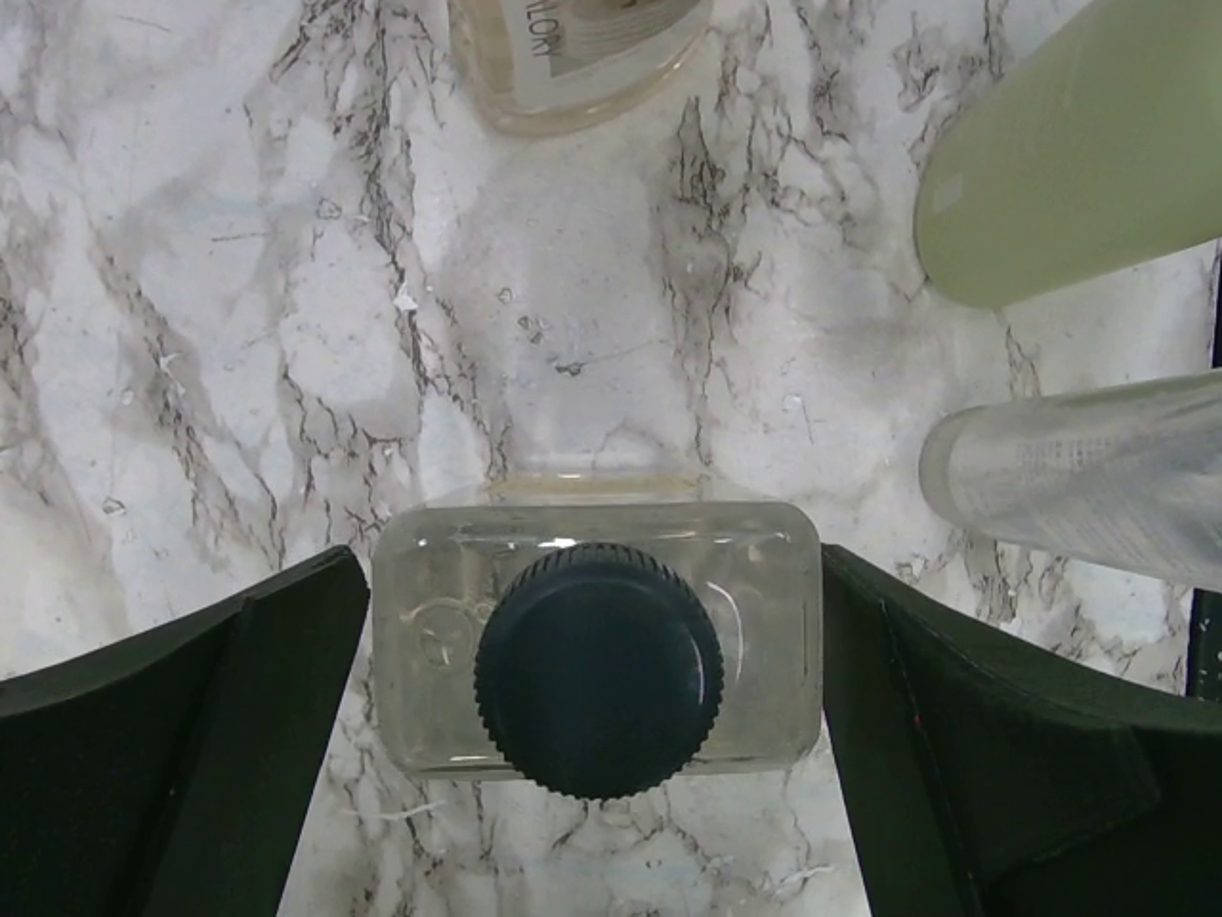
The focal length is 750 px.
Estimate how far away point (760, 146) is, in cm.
27.8
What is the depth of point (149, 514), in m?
0.277
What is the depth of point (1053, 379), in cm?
28.6
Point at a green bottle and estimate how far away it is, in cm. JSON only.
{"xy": [1070, 161], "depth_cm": 19.0}
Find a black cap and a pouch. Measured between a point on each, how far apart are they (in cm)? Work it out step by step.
Black cap: pixel (596, 669), depth ≈ 10.3 cm
Pouch: pixel (1089, 488), depth ≈ 18.8 cm
Gap in the image plane ≈ 12.5 cm
Depth gap = 18.8 - 10.3 = 8.5 cm
Distance = √(gap in the image plane² + depth gap²) = √(12.5² + 8.5²) = 15.1 cm
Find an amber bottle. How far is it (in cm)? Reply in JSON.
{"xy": [575, 46], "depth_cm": 21.4}
